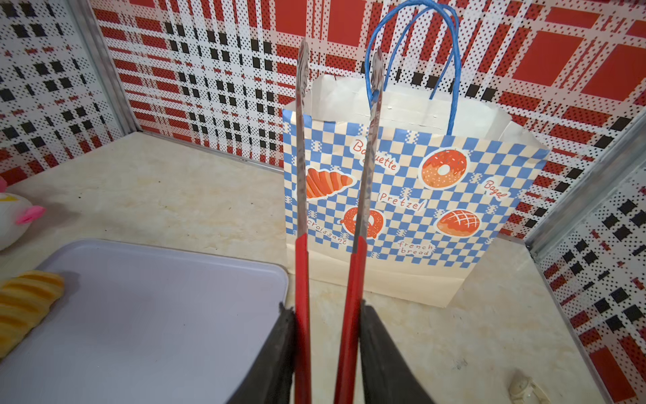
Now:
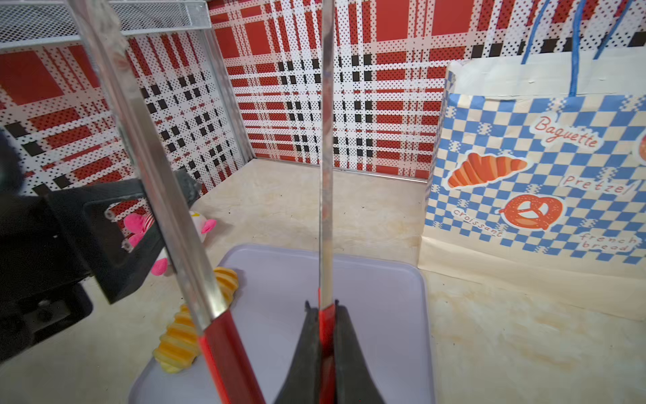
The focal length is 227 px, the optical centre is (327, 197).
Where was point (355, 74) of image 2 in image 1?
[255, 60]
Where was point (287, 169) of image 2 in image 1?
[177, 150]
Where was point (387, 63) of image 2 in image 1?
[286, 56]
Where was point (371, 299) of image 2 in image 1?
[231, 302]
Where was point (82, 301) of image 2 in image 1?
moved
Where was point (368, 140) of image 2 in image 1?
[271, 133]
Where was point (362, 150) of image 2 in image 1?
[265, 142]
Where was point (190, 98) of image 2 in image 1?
[24, 36]
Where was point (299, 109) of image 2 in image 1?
[194, 84]
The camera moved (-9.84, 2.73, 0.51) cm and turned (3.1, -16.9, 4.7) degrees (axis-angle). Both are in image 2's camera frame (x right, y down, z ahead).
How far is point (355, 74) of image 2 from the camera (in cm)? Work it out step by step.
In image 1: (255, 60)
Lens distortion: small, but non-square pixels can throw off triangulation
Estimated depth ≈ 57.0 cm
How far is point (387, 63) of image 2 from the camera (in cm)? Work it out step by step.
In image 1: (286, 56)
Lens distortion: small, but non-square pixels can throw off triangulation
Estimated depth ≈ 52.7 cm
